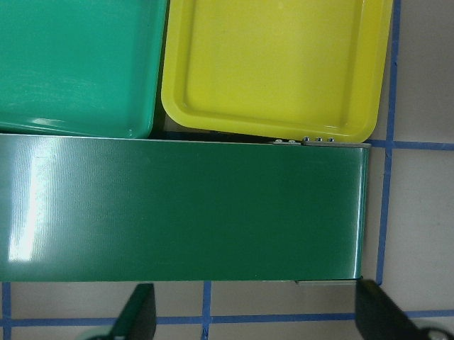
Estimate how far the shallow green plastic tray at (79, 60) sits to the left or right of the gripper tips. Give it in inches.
Left 7.4 inches.

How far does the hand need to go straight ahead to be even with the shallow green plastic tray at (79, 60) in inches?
Approx. 9.7 inches.

